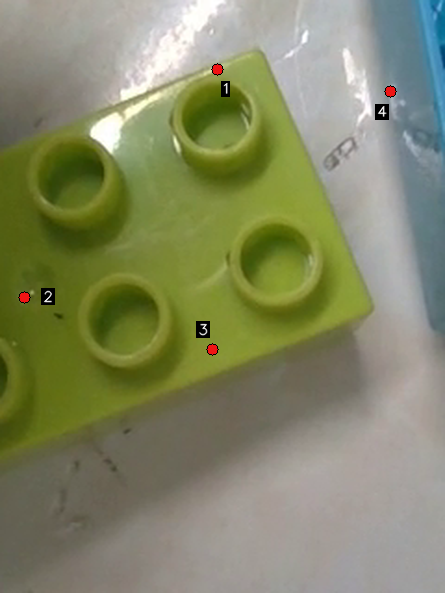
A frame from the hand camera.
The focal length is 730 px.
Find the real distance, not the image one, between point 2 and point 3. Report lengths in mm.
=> 21 mm
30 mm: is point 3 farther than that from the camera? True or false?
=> true
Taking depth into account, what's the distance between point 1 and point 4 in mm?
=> 26 mm
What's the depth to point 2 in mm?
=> 79 mm
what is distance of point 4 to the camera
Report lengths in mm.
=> 96 mm
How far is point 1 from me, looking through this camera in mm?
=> 81 mm
